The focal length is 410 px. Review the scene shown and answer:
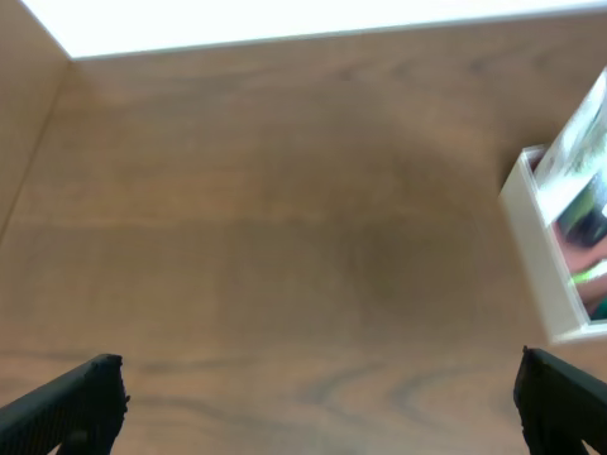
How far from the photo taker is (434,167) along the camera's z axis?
0.550 meters

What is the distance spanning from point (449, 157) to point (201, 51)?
0.470 metres

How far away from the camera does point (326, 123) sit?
0.613 metres

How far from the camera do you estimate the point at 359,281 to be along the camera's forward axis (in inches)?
19.91

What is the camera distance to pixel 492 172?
1.743 feet

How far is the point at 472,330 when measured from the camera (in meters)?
0.458

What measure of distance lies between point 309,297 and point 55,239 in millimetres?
402

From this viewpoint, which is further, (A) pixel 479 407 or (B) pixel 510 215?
(B) pixel 510 215

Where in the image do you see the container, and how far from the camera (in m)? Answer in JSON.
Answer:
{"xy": [543, 273], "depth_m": 0.425}

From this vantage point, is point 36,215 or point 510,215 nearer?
point 510,215

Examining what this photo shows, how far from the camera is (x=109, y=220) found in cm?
61.6

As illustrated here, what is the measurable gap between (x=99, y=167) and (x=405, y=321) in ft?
1.724

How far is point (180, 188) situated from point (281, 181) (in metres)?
0.155

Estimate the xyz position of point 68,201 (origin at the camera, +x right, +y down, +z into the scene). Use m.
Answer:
(-0.367, -0.041, 0.645)

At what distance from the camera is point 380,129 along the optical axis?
23.27 inches

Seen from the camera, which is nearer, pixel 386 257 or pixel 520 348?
pixel 520 348

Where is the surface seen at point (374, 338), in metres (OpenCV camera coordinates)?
(0.083, 0.128, 0.475)

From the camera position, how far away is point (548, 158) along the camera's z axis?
1.304 feet
